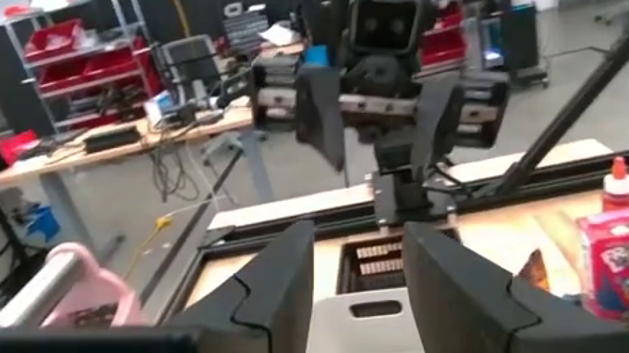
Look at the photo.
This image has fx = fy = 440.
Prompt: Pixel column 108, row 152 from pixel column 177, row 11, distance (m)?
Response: 2.84

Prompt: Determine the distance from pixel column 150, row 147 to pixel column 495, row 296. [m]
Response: 2.13

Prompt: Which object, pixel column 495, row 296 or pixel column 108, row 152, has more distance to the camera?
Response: pixel column 108, row 152

